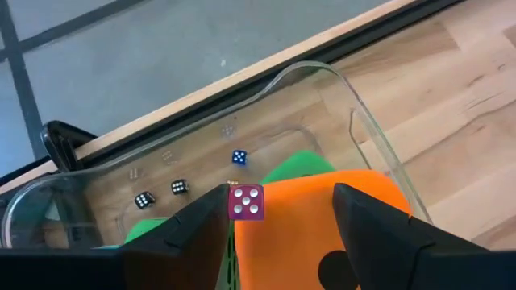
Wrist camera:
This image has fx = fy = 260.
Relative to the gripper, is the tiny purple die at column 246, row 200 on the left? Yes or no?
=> yes
